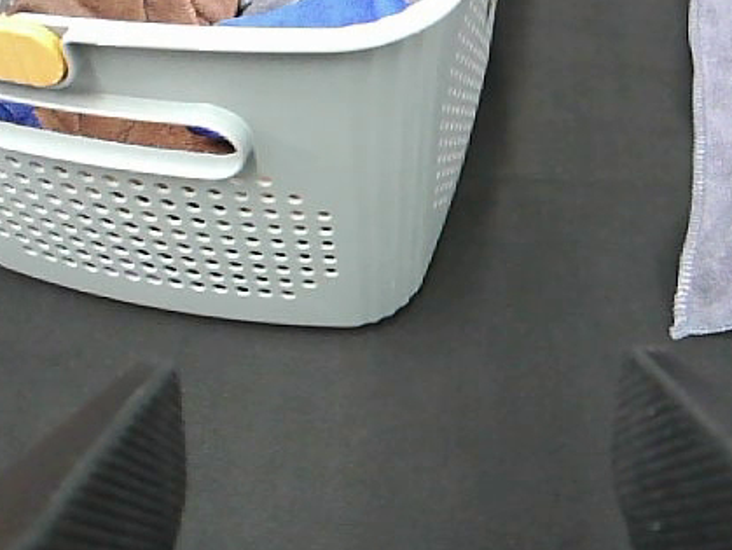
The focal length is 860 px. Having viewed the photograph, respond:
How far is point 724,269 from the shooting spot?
0.426 meters

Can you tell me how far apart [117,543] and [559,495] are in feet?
0.978

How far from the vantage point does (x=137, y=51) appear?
0.255 meters

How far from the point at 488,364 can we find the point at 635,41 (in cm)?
25.1

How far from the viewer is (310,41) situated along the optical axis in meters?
0.246

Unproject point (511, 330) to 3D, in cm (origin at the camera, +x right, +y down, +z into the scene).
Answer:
(6.9, 2.6, 41.3)

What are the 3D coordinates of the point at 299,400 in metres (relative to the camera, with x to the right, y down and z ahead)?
(-0.030, 0.056, 0.397)

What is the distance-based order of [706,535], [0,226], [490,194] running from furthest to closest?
[490,194], [0,226], [706,535]

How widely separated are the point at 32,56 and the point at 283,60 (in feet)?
0.247

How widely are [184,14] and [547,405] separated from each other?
28.0 centimetres

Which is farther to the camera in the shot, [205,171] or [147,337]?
[147,337]

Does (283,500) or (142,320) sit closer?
(283,500)

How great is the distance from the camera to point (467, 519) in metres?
0.365

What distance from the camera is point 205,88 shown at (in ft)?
0.873

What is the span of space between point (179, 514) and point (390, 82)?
175 millimetres

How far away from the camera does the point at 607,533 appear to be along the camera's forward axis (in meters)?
0.360

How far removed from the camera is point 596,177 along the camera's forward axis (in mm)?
465

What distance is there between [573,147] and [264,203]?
22.5cm

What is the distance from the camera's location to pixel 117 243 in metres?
0.368

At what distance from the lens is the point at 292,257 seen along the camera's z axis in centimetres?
35.2

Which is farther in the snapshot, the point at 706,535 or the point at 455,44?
the point at 455,44

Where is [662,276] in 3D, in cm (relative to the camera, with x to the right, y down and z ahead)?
(14.8, 0.1, 42.8)

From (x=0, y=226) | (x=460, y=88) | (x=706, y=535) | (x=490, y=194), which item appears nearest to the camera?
(x=706, y=535)
